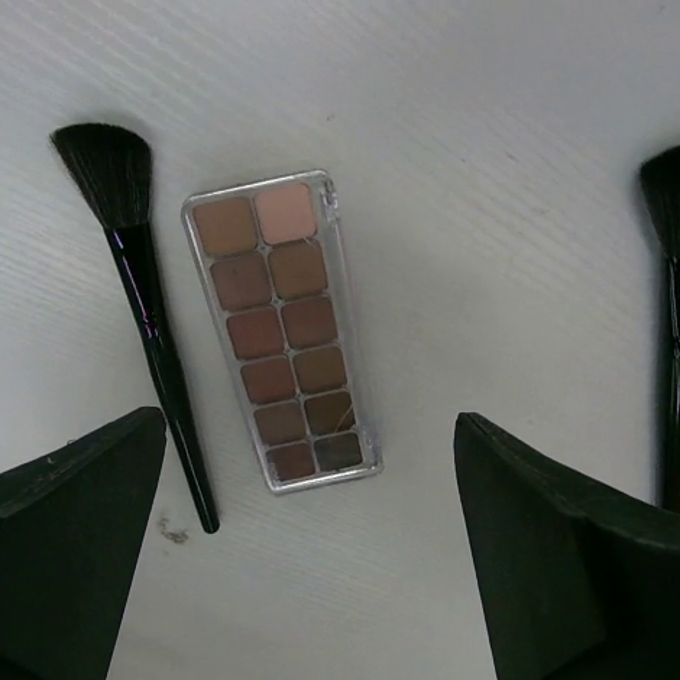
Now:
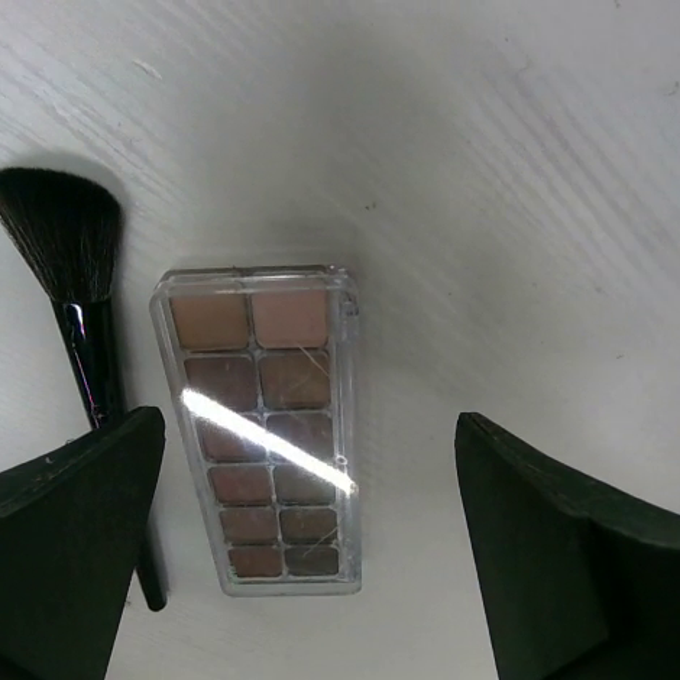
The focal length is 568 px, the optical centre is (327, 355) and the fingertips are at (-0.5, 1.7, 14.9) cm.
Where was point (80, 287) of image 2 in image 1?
[127, 211]
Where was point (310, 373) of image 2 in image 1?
[309, 260]
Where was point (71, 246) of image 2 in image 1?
[116, 181]
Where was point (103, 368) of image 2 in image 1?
[148, 282]
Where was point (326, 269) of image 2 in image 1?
[305, 171]
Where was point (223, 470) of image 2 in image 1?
[252, 368]
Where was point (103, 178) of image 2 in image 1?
[134, 126]
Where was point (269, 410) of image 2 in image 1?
[282, 301]
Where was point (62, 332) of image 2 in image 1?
[114, 254]
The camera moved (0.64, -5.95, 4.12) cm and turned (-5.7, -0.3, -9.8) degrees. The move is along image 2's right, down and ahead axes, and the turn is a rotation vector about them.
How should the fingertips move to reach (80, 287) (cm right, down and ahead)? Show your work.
In image 1: (127, 211)
Lens distortion: small
With the camera's turn undone = (127, 211) rotated by (5.7, 0.3, 9.8) degrees = (157, 116)
Shift in y = 116 - 287 = -171 px
Pixels from centre = 116 - 355 = -239 px
Depth = (focal length * move down - pixels from centre * move ahead) / shift = (568 * (-5.95) - (-239) * 4.12) / (-171) = (-3379.6 - (-984.68)) / (-171) = -2394.92 / (-171) = 14.0 cm
Right of the camera = (x - centre x) * depth / focal length = (80 - 327) * 14.0 / 568 = -6.1 cm
Down from the camera = (y - centre y) * depth / focal length = (287 - 355) * 14.0 / 568 = -1.7 cm
From the fingertips = (right, down, depth) - fingertips = (-6.1, -1.7, 14.0) - (-0.5, 1.7, 14.9) = (-5.6, -3.4, -0.9) cm
Between the fingers? no
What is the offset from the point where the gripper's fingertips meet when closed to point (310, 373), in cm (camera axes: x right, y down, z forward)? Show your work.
In image 1: (309, 260)
Lens distortion: small
With the camera's turn undone = (309, 260) rotated by (5.7, 0.3, 9.8) degrees = (333, 200)
Shift in y = 200 - 373 = -173 px
Pixels from centre = 200 - 355 = -155 px
Depth = (focal length * move down - pixels from centre * move ahead) / shift = (568 * (-5.95) - (-155) * 4.12) / (-173) = (-3379.6 - (-638.6)) / (-173) = -2741 / (-173) = 15.8 cm
Right of the camera = (x - centre x) * depth / focal length = (310 - 327) * 15.8 / 568 = -0.5 cm
Down from the camera = (y - centre y) * depth / focal length = (373 - 355) * 15.8 / 568 = 0.5 cm
From the fingertips = (right, down, depth) - fingertips = (-0.5, 0.5, 15.8) - (-0.5, 1.7, 14.9) = (0.0, -1.2, 0.9) cm
Between the fingers? maybe
